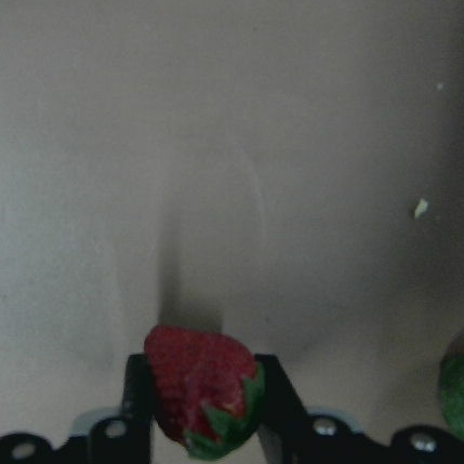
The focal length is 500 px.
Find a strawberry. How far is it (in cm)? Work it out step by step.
Position in the image: (209, 378)
Edges: (155, 387), (260, 404)
Span in the image = sqrt((260 - 155)^2 + (404 - 387)^2) = 106 px
Real span: about 2.8 cm
Depth = focal length * real span / span in the image = 500 * 2.8 / 106 = 13.2 cm
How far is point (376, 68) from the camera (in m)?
0.150
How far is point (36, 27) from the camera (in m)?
0.144
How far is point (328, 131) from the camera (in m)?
0.154
